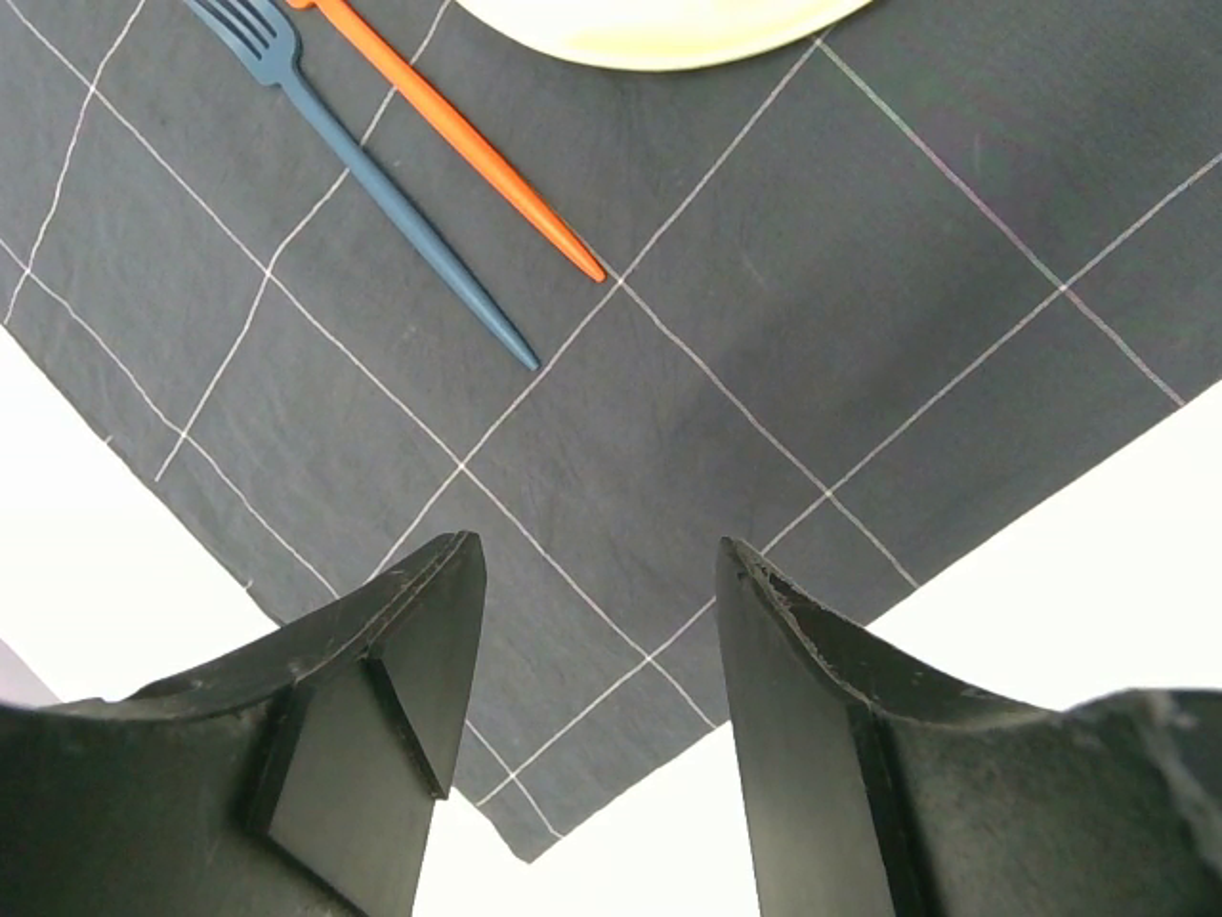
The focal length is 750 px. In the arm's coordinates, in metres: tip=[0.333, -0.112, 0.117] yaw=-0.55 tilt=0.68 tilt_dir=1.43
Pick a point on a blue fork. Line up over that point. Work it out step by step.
Blue fork: pixel (273, 62)
Where the gripper would land: (705, 436)
Error right in the picture ~ -0.152 m
Error up in the picture ~ 0.120 m
Picture right, in the arm's axes = (cos(yaw), sin(yaw)) = (cos(-0.55), sin(-0.55)) = (0.853, -0.523)
Picture up, in the arm's axes = (-sin(yaw), cos(yaw)) = (0.523, 0.853)
Move = error right * picture right + error up * picture up = -0.152 * (0.853, -0.523) + 0.120 * (0.523, 0.853) = (-0.067, 0.182) m
New position = tip + move = (0.333, -0.112) + (-0.067, 0.182) = (0.266, 0.070) m
Distance to move = sqrt((-0.067)**2 + 0.182**2) = 0.194 m
Lined up before the move (within 0.02 m)? 0.194 >= 0.02, so no
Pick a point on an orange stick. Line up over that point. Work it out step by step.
Orange stick: pixel (426, 100)
Where the gripper would land: (705, 436)
Error right in the picture ~ -0.092 m
Error up in the picture ~ 0.104 m
Picture right, in the arm's axes = (cos(yaw), sin(yaw)) = (cos(-0.55), sin(-0.55)) = (0.853, -0.523)
Picture up, in the arm's axes = (-sin(yaw), cos(yaw)) = (0.523, 0.853)
Move = error right * picture right + error up * picture up = -0.092 * (0.853, -0.523) + 0.104 * (0.523, 0.853) = (-0.024, 0.137) m
New position = tip + move = (0.333, -0.112) + (-0.024, 0.137) = (0.309, 0.025) m
Distance to move = sqrt((-0.024)**2 + 0.137**2) = 0.139 m
Lined up before the move (within 0.02 m)? 0.139 >= 0.02, so no
